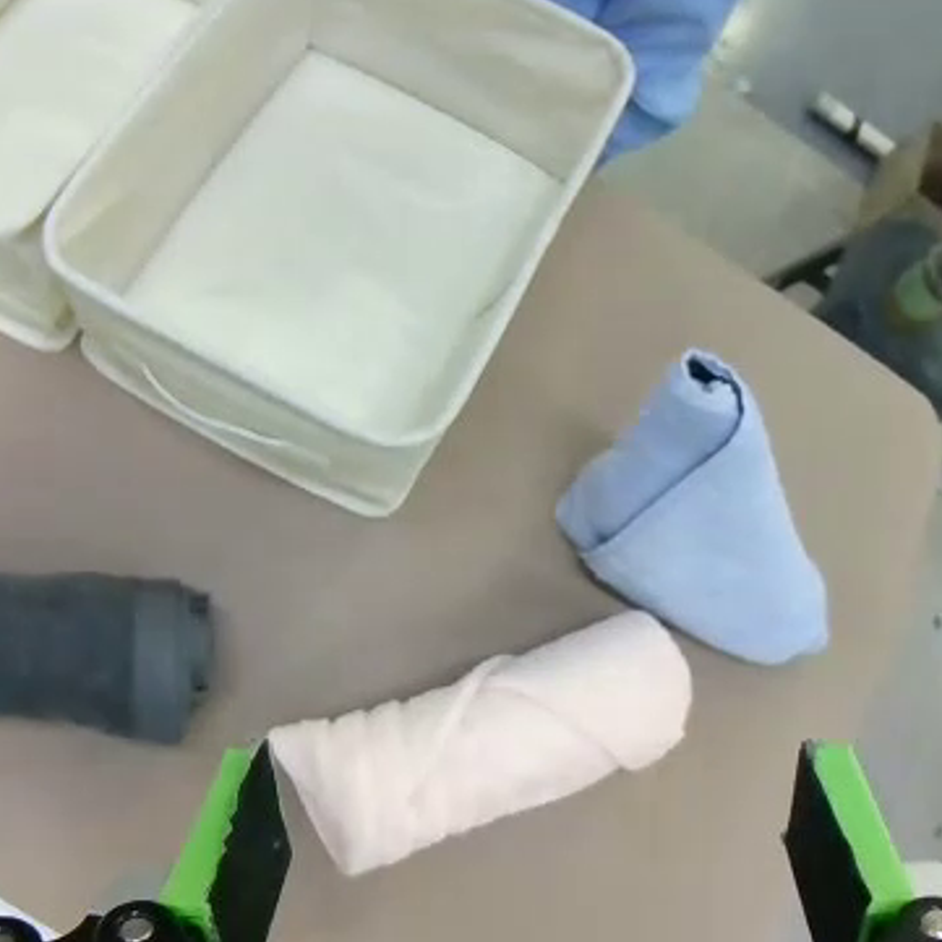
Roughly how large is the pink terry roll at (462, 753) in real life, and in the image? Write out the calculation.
Actual size ≈ 21.6 cm
Edges: (307, 805), (691, 677)
Apparent size = √((691 - 307)² + (805 - 677)²) = 405 px
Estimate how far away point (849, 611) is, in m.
0.629
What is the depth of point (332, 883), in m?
0.501
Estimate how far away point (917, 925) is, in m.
0.090
